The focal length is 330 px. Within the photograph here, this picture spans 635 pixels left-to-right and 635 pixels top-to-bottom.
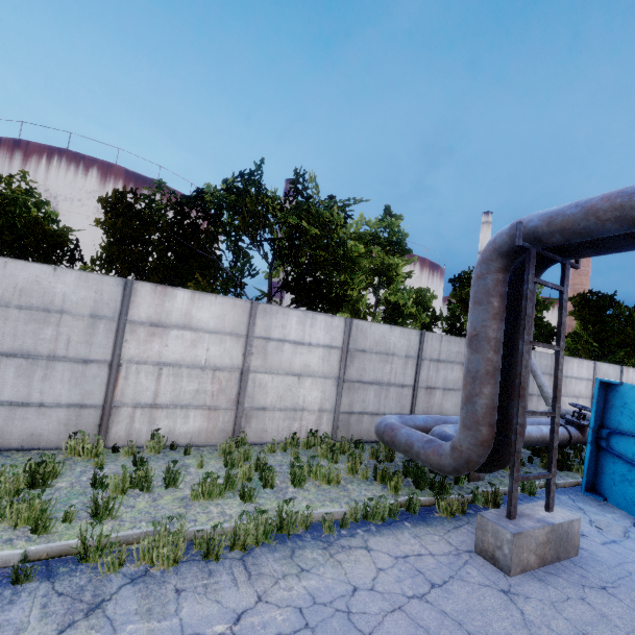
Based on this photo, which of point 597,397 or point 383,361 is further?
point 383,361

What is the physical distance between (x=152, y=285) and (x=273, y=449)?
4.92 m

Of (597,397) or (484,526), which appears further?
(597,397)

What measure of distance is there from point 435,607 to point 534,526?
211 cm

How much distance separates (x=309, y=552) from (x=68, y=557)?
2.91 metres

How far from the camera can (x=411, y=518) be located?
5879 millimetres

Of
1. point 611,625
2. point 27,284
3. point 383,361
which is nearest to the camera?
point 611,625

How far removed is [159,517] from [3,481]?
235 centimetres

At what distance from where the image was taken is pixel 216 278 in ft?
42.6

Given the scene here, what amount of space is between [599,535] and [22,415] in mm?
11273

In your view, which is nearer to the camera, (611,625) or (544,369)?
(611,625)

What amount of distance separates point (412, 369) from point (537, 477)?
587 cm

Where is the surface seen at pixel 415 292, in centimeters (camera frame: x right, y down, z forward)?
(544, -137, 1842)

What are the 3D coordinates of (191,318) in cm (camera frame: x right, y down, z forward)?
(-305, 3, 811)

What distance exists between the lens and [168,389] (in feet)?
25.8

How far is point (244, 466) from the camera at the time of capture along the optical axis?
653cm

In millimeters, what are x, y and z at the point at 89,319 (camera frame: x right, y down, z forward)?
(-4891, 51, 7199)

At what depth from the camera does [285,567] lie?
13.8 ft

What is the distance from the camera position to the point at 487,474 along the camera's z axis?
875 cm

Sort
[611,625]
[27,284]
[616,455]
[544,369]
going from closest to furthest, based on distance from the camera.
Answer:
1. [611,625]
2. [27,284]
3. [616,455]
4. [544,369]

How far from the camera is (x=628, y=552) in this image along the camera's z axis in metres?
5.65

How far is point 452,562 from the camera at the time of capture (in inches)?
187

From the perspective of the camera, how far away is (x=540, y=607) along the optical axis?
4057 millimetres
